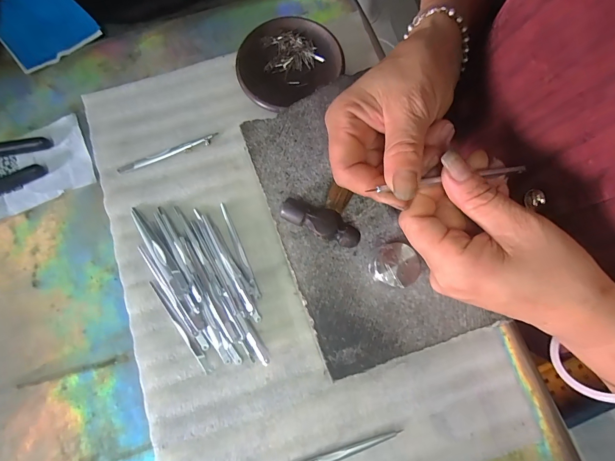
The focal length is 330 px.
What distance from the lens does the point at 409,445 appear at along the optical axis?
0.29m

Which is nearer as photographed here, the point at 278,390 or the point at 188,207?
the point at 278,390

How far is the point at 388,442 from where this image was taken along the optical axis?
0.29 metres

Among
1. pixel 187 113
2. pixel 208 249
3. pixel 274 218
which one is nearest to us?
pixel 274 218

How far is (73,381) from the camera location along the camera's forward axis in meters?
0.30

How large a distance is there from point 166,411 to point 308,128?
28.0cm

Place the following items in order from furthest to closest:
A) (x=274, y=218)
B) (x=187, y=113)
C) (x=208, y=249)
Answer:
(x=187, y=113), (x=208, y=249), (x=274, y=218)

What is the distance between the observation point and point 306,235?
27.0cm

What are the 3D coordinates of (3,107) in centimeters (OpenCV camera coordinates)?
(-33.7, -13.6, 36.4)

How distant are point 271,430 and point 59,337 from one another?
21.5cm

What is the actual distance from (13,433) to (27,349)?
0.07 metres

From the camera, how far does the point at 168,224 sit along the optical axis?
1.062ft

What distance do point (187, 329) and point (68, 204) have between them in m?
0.18

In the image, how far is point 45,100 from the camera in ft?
1.20

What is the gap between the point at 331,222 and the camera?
0.834 ft

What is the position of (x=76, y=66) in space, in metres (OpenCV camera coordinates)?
(-0.259, -0.183, 0.369)

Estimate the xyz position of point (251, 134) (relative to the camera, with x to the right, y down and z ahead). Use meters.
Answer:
(-0.049, -0.084, 0.290)

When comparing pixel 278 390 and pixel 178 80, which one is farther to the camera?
pixel 178 80

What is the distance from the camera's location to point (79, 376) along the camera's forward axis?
0.30 m

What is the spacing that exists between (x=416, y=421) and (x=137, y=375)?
0.25 metres

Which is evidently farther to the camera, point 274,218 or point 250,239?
point 250,239

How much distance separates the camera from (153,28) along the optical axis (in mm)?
382

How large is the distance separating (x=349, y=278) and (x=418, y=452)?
0.552ft
